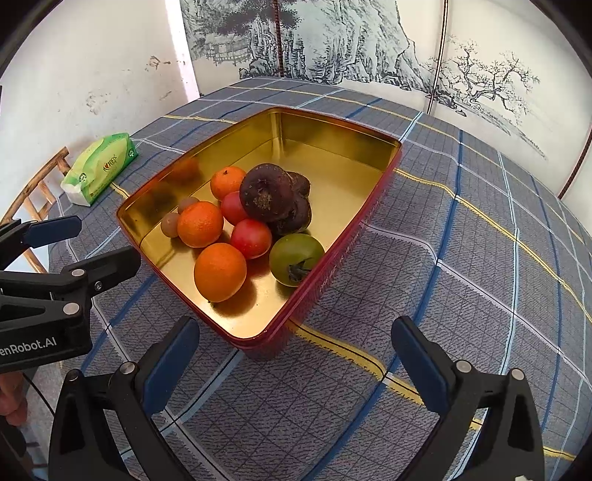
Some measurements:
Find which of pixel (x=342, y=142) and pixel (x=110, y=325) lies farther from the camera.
Pixel (x=342, y=142)
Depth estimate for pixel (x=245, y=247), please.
Roughly 16.2 cm
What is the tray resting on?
The tray is on a table covered with a plaid cloth.
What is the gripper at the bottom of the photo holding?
The gripper isn't holding anything; its jaws are apart and empty.
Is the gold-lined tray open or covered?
Open, with no cover
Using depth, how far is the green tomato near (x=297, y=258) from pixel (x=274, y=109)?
Roughly 22.1 cm
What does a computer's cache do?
It keeps recently or often used data close at hand so it can be read more quickly.
